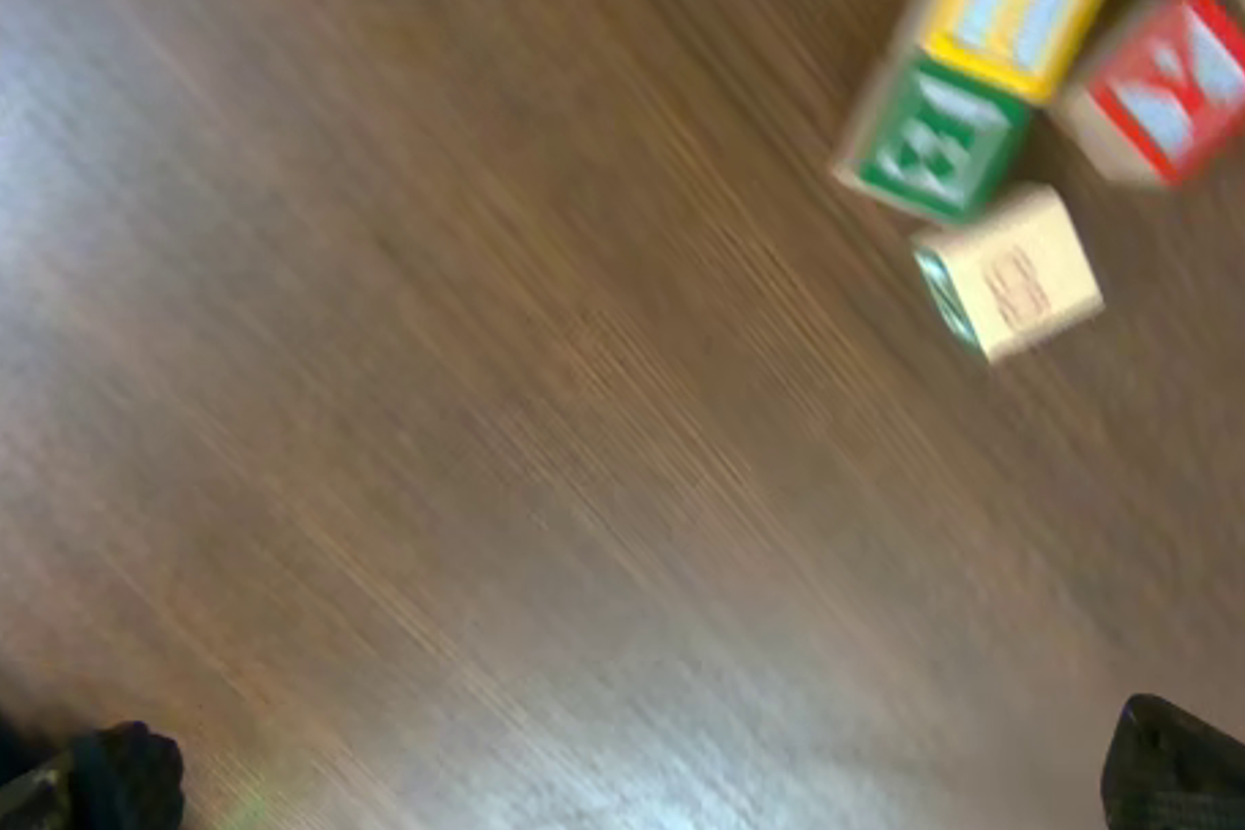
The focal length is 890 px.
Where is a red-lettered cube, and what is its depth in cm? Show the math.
Pixel: (1175, 80)
Opposite edges: (1112, 34), (1213, 149)
Apparent size = sqrt((1213 - 1112)^2 + (149 - 34)^2) = 153 px
Actual size ≈ 3.5 cm
Distance = focal length * actual size / apparent size = 890 * 3.5 / 153 = 20.4 cm
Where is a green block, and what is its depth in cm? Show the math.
Pixel: (937, 151)
Opposite edges: (878, 113), (1002, 175)
Apparent size = sqrt((1002 - 878)^2 + (175 - 113)^2) = 139 px
Actual size ≈ 3.3 cm
Distance = focal length * actual size / apparent size = 890 * 3.3 / 139 = 21.1 cm
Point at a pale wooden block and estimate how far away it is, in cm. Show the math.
Pixel: (1006, 266)
Opposite edges: (984, 217), (1037, 340)
Apparent size = sqrt((1037 - 984)^2 + (340 - 217)^2) = 134 px
Actual size ≈ 3.3 cm
Distance = focal length * actual size / apparent size = 890 * 3.3 / 134 = 21.9 cm
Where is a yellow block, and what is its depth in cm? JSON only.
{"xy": [1017, 6], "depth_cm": 19.5}
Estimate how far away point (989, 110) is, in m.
0.202
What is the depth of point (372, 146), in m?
0.242
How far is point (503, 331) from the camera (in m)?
0.256
